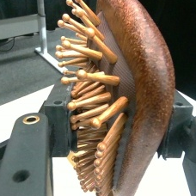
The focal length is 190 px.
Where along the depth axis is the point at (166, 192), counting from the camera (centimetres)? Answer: Approx. 28.7 cm.
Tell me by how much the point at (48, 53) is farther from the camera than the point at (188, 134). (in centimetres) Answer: Approx. 175.5 cm.
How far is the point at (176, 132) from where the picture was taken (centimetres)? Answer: Approx. 8.7 cm.
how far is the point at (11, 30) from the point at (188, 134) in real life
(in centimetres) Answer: Approx. 171.7 cm.
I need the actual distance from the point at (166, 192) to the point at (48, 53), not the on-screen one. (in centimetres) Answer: Approx. 175.7 cm.
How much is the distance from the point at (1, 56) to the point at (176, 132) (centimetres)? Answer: Approx. 200.0 cm.
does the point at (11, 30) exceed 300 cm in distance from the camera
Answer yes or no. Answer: No.
